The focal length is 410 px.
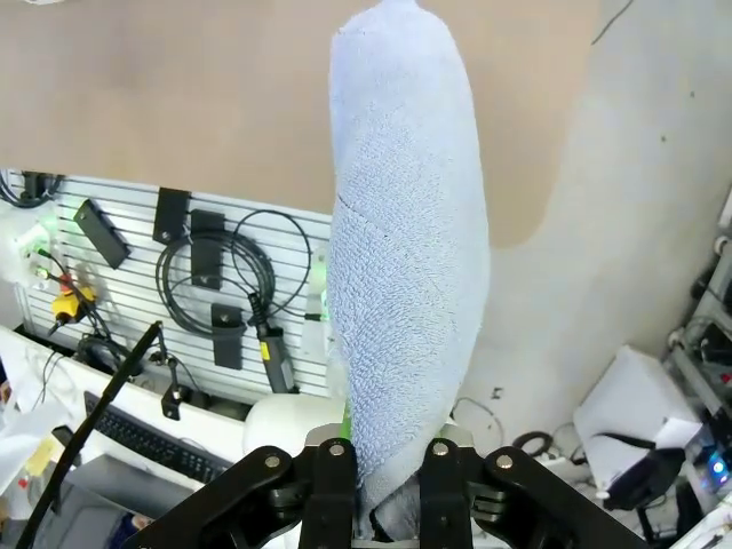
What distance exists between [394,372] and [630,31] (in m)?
1.626

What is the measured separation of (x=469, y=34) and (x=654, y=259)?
1.512 metres

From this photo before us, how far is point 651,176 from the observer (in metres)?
1.299

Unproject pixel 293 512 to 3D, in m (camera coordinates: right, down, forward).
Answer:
(-0.020, 0.062, 0.101)

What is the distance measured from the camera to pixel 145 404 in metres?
0.854

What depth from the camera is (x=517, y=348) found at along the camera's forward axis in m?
1.685

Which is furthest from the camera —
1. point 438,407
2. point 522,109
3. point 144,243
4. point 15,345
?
point 15,345

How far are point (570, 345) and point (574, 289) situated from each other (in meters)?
0.279

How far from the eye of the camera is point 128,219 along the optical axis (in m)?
0.713

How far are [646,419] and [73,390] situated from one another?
6.349 ft

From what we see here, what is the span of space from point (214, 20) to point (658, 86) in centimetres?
151.1

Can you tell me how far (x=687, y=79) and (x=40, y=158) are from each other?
6.393ft

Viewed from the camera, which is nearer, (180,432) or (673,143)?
(180,432)

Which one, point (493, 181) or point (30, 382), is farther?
point (30, 382)

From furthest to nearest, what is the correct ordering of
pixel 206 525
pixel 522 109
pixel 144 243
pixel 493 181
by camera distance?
pixel 144 243
pixel 493 181
pixel 522 109
pixel 206 525

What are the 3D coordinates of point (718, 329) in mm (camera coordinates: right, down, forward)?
(1541, 197, 1348)

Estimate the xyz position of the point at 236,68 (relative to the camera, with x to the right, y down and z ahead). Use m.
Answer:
(-0.161, -0.266, 0.445)

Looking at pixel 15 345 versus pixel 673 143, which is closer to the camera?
pixel 15 345

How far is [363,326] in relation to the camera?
0.395 feet

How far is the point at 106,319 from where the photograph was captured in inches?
32.41

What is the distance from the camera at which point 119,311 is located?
2.661ft

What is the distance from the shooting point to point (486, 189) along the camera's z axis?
0.497 m

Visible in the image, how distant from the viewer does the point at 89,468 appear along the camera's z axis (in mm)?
873
